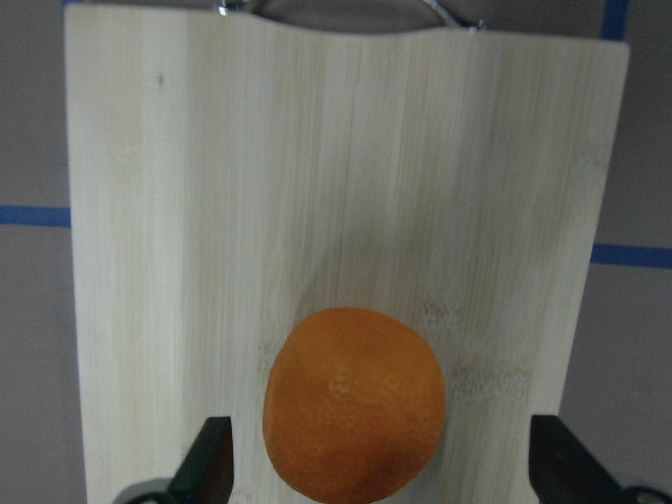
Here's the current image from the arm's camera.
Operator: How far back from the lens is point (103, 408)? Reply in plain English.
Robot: Seen from the camera, point (103, 408) lies at a depth of 21.6 cm.
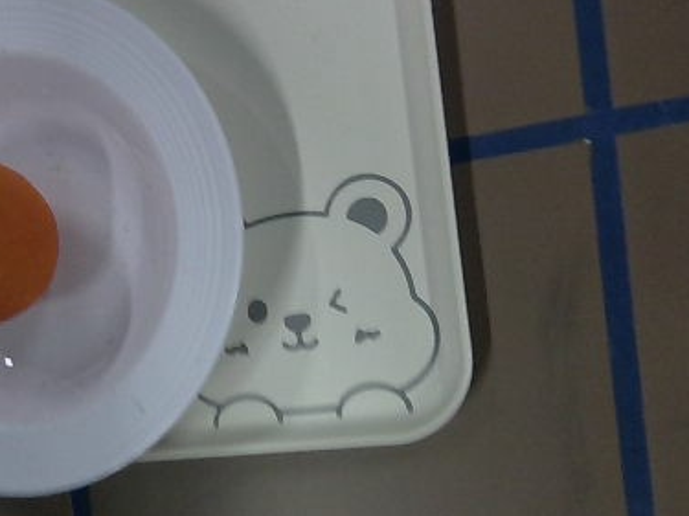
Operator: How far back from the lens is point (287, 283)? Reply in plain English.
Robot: Seen from the camera, point (287, 283) lies at a depth of 35.9 cm.
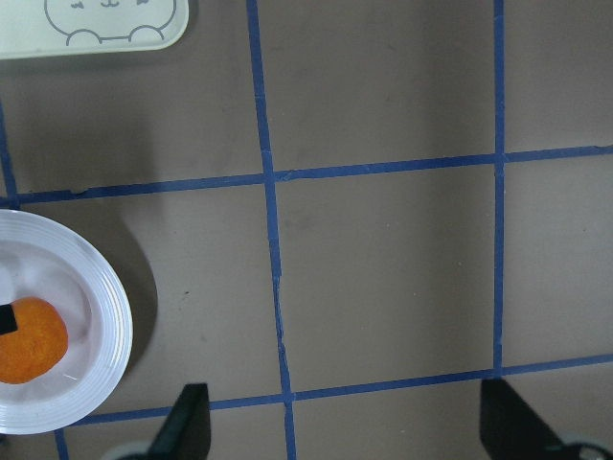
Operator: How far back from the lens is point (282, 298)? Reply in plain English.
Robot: Seen from the camera, point (282, 298) lies at a depth of 46.4 cm.
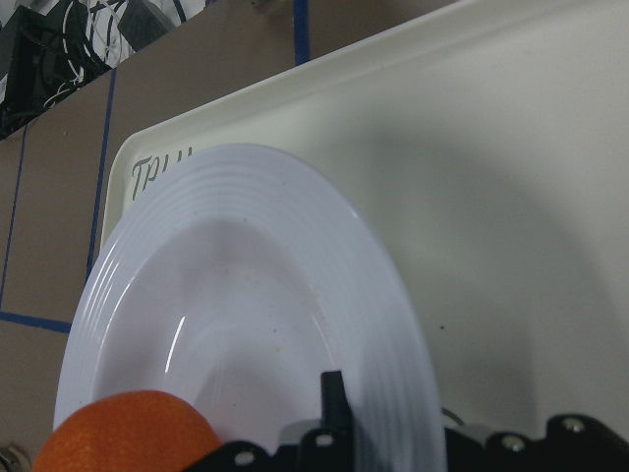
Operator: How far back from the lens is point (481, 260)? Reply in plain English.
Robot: Seen from the camera, point (481, 260) lies at a depth of 16.5 cm.
